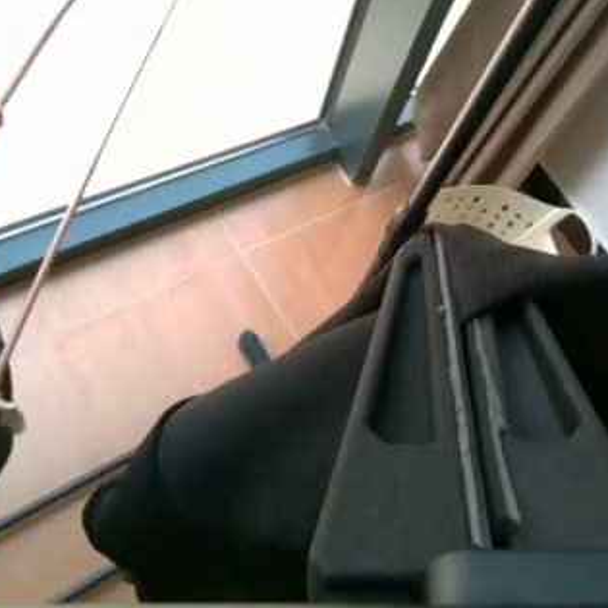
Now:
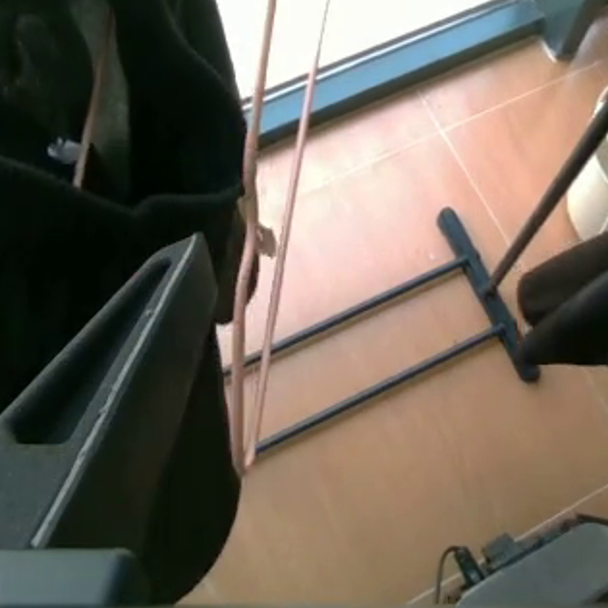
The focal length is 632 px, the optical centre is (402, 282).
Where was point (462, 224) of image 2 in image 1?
[263, 347]
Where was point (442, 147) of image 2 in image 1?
[243, 269]
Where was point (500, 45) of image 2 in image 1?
[299, 170]
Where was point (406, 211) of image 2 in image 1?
[204, 335]
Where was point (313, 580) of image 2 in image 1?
out of view
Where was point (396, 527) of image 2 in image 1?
out of view
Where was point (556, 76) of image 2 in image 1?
[353, 199]
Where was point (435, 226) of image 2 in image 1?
[235, 350]
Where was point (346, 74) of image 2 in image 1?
[140, 195]
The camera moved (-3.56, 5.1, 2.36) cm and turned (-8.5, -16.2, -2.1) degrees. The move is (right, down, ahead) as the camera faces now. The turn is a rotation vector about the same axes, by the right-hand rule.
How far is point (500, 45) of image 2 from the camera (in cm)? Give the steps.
Same point in image 1: (299, 170)
Lens distortion: small
With the camera's turn undone = (299, 170) rotated by (8.5, 16.2, 2.1) degrees = (485, 70)
Shift in y = 70 - 45 = 25 px
Pixels from centre = 70 - 282 = -212 px
Depth = (focal length * move down - pixels from centre * move ahead) / shift = (632 * 5.1 - (-212) * 2.36) / 25 = (3223.2 - (-500.32)) / 25 = 3723.52 / 25 = 148.9 cm
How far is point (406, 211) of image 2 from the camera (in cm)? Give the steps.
Same point in image 1: (204, 335)
Lens distortion: small
With the camera's turn undone = (204, 335) rotated by (8.5, 16.2, 2.1) degrees = (389, 236)
Shift in y = 236 - 211 = 25 px
Pixels from centre = 236 - 282 = -46 px
Depth = (focal length * move down - pixels from centre * move ahead) / shift = (632 * 5.1 - (-46) * 2.36) / 25 = (3223.2 - (-108.56)) / 25 = 3331.76 / 25 = 133.3 cm
